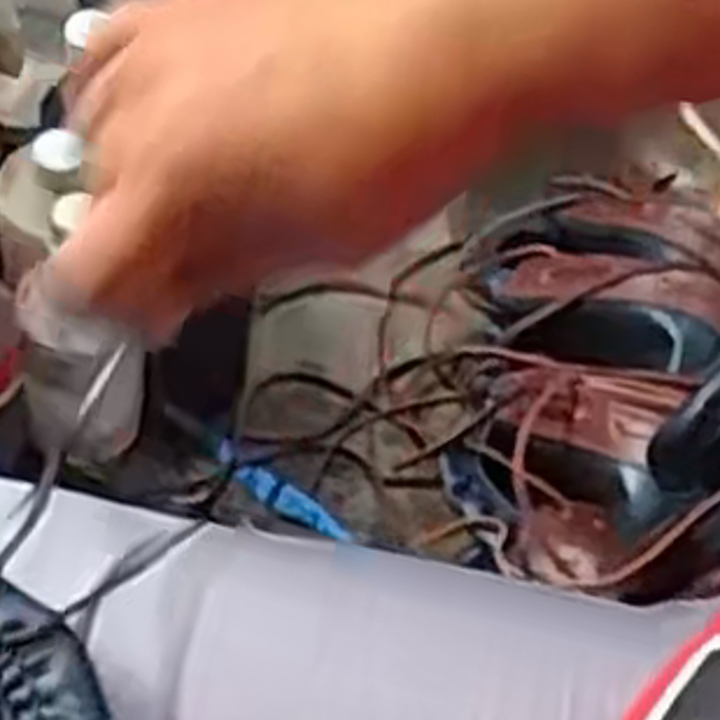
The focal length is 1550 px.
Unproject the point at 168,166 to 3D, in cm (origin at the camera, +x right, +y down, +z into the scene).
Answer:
(-4.4, -4.5, 35.5)

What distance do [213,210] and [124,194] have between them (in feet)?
0.07

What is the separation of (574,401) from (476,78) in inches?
17.63

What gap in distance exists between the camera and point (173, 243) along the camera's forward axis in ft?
1.18

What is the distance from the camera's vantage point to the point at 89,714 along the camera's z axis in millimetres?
324

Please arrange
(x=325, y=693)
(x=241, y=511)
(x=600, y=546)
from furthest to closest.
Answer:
(x=241, y=511) → (x=600, y=546) → (x=325, y=693)

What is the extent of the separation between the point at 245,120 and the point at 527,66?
6.5cm

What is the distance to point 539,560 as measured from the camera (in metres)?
0.80

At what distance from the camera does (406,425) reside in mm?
908

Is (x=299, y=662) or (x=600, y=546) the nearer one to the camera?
(x=299, y=662)

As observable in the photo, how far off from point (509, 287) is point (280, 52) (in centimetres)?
52.6

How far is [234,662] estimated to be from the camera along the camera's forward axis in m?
0.36

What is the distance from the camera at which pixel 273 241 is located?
0.36 meters

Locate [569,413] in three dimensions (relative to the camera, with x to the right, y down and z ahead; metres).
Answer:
(0.104, 0.026, 0.783)

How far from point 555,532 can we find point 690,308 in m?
0.13

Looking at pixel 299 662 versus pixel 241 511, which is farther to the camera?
pixel 241 511

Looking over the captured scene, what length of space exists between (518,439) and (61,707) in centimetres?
50.8

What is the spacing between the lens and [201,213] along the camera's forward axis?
35.8cm

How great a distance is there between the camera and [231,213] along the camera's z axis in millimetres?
360

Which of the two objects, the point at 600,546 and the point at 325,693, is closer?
the point at 325,693

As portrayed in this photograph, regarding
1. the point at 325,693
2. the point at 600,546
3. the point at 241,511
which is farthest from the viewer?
the point at 241,511

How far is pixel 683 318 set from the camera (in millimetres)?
798

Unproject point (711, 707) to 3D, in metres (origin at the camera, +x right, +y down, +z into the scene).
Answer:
(0.058, 0.058, 0.270)
